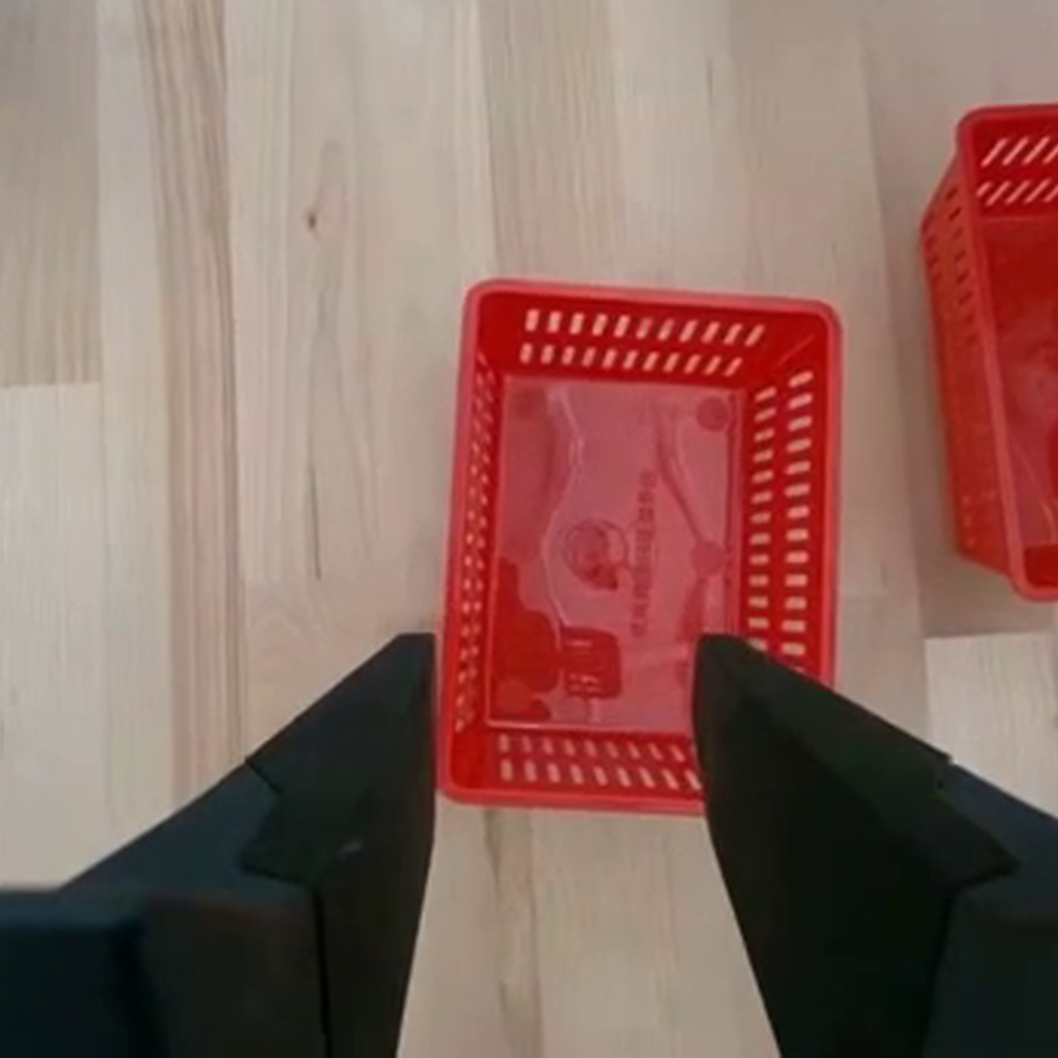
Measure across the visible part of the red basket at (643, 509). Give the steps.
Real size ≈ 15.3 cm
Edge pixels: (628, 808), (657, 295)
Apparent size = √((657 - 628)² + (808 - 295)²) = 514 px
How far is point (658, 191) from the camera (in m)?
0.357
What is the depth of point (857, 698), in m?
0.343
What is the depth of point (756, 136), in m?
0.359
